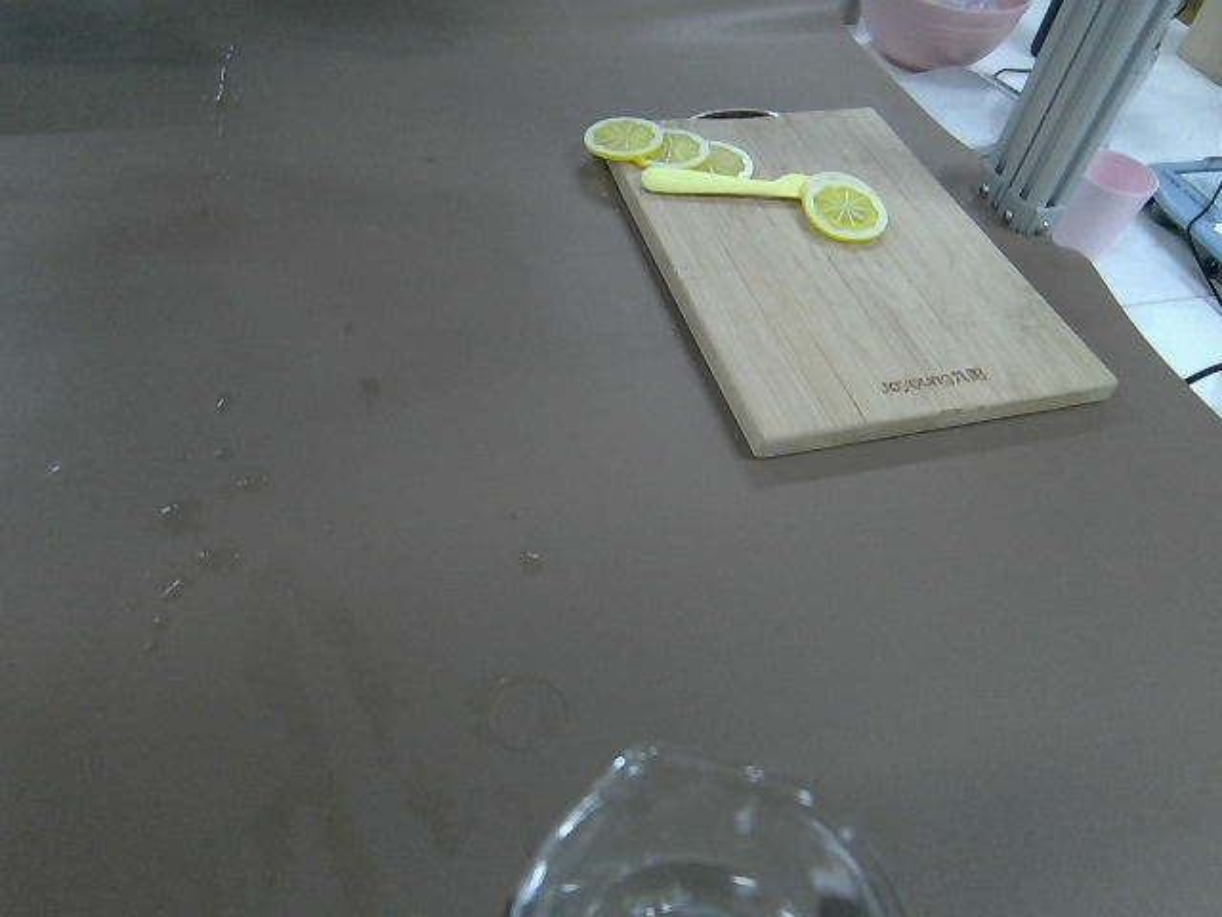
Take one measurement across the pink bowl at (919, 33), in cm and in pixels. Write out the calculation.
True size ≈ 14.8 cm
Edges: (871, 35), (1007, 35)
Size in the image = 1007 - 871 = 136 px
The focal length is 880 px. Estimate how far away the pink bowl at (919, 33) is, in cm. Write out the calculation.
Distance from the camera = focal length · true size / size in the image = 880 · 14.8 / 136 = 95.8 cm
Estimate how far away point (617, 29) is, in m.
0.82
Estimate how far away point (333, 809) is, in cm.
34.6
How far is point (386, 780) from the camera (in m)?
0.35
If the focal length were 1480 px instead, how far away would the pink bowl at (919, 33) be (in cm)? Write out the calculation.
Distance from the camera = focal length · true size / size in the image = 1480 · 14.8 / 136 = 161.1 cm
